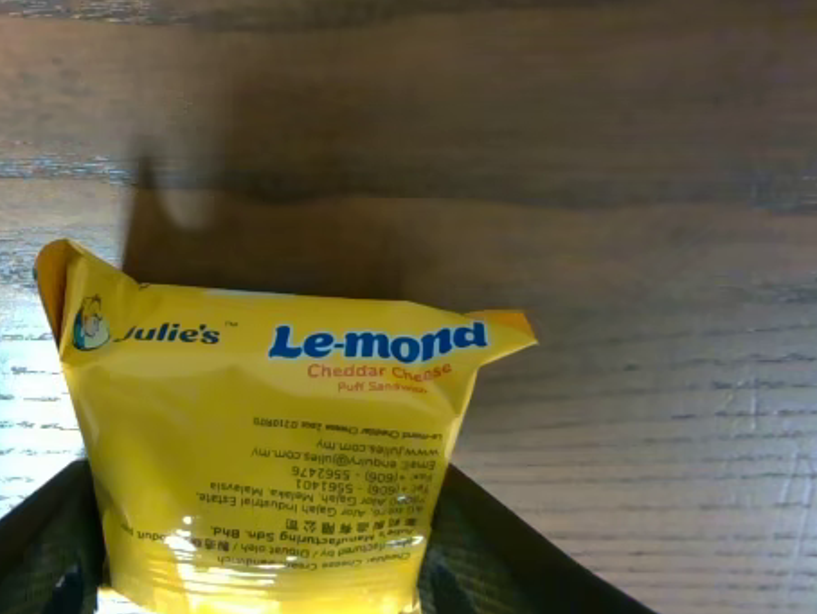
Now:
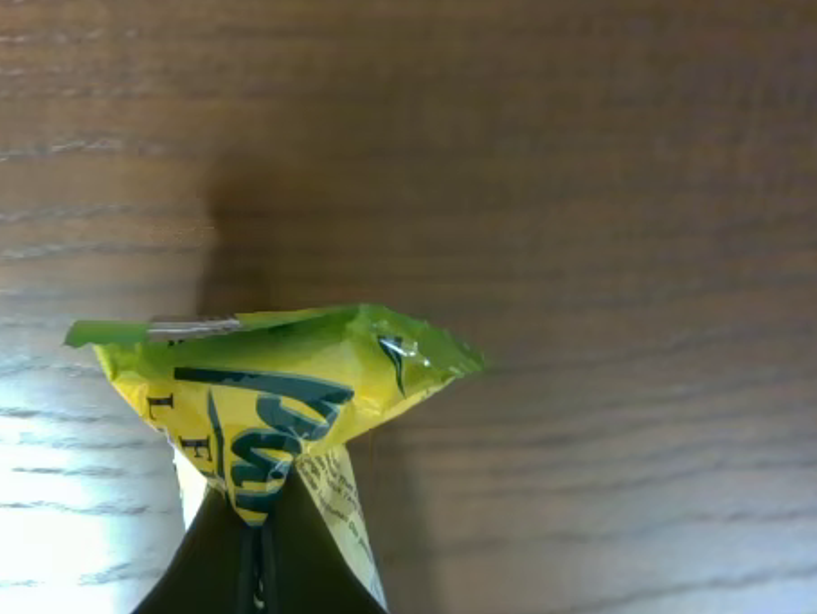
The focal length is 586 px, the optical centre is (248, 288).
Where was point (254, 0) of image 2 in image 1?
out of view
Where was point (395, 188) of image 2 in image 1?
out of view
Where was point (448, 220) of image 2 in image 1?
out of view
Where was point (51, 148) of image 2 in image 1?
out of view
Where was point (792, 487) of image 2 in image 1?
out of view
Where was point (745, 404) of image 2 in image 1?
out of view
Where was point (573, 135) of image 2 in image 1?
out of view
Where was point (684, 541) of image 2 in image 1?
out of view
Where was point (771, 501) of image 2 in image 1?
out of view
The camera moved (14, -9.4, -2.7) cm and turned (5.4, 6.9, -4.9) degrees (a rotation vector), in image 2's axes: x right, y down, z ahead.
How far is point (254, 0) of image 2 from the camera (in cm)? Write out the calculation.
In image 1: out of view, so can't triangulate
Depth by eye: about 10.1 cm
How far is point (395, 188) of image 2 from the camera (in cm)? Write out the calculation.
In image 1: out of view, so can't triangulate
Depth by eye: about 10.8 cm
